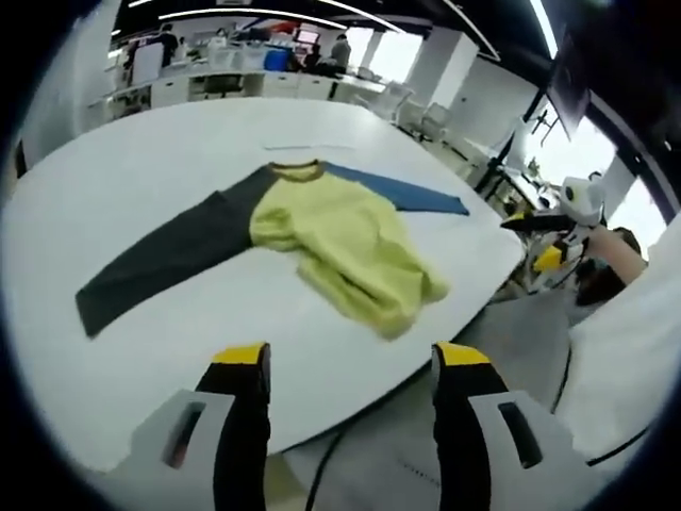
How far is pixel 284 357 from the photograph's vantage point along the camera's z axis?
22.6cm

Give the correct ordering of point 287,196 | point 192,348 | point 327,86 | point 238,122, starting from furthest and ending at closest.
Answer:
point 327,86 → point 238,122 → point 287,196 → point 192,348

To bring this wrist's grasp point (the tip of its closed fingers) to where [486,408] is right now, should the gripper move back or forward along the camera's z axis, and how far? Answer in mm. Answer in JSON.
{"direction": "back", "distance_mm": 75}

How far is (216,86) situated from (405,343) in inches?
138.15

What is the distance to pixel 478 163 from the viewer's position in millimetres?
1990

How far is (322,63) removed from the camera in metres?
2.012

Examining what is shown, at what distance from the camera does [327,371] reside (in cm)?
23.1

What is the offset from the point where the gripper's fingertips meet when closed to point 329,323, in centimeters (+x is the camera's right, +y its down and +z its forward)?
(-2.3, 4.1, 14.9)

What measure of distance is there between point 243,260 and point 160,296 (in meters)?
0.133

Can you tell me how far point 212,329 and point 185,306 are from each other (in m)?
0.048

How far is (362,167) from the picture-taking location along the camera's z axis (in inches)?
22.78

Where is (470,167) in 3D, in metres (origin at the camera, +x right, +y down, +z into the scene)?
(1.315, -0.894, 2.077)

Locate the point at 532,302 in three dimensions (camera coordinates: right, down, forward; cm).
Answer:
(33.6, 9.7, 30.4)

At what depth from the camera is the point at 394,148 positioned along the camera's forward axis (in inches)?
30.88

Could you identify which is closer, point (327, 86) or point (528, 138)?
point (528, 138)

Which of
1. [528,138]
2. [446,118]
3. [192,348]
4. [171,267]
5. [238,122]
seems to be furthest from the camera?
[446,118]

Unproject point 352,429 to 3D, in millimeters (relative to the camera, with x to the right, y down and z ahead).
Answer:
(4, 200, 193)

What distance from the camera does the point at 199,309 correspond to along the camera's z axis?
0.223m

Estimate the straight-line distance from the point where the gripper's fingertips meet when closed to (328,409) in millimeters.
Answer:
146

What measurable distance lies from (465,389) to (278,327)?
22.7 centimetres

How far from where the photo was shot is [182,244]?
264mm

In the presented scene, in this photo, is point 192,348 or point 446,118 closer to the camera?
point 192,348

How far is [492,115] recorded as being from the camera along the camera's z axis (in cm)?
337.3

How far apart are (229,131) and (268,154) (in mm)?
200

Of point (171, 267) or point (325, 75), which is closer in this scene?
point (171, 267)

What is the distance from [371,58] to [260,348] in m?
7.024

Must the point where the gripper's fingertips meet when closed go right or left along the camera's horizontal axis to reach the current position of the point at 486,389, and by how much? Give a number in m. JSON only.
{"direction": "right", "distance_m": 0.053}
